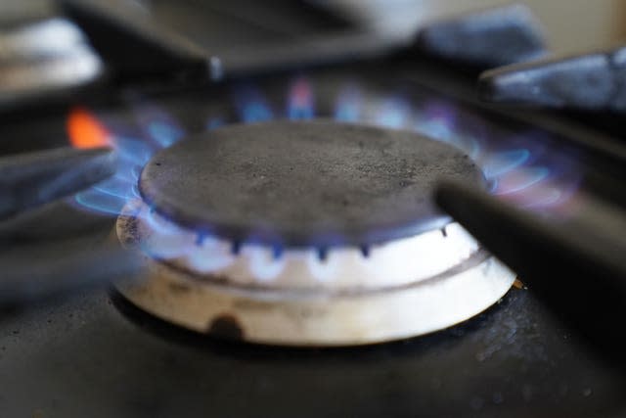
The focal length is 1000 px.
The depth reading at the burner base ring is 20 cm.
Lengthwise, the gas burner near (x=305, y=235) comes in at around 8 cm.
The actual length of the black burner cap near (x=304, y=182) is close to 8 cm.
